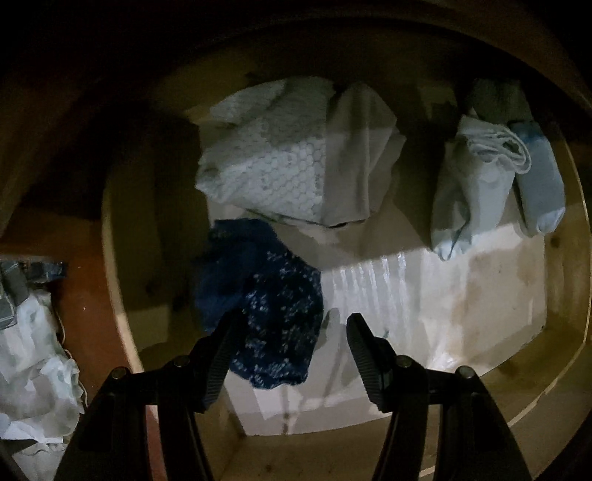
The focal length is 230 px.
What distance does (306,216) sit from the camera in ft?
0.394

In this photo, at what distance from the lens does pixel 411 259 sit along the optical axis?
14.2 cm

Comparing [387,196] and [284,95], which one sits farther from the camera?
[387,196]

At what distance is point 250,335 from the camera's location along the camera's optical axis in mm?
118

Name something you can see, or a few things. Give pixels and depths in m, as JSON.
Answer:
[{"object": "drawer", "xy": [122, 281], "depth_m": 0.096}]

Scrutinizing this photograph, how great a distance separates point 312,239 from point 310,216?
30 mm

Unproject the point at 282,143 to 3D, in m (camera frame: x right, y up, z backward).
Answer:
(-0.005, 0.054, -0.099)

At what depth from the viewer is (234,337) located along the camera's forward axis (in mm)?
104

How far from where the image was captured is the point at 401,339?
143mm

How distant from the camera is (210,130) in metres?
0.153

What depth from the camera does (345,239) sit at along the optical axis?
0.146 metres

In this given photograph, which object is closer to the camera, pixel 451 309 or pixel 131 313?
pixel 131 313

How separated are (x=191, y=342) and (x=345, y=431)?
14.3 cm

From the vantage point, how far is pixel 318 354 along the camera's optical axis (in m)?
0.147

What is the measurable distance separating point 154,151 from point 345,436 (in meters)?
0.269

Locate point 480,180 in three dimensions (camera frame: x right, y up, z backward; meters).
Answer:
(0.108, 0.043, -0.092)

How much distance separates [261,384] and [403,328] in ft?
0.340

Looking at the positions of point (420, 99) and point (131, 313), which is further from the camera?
point (420, 99)
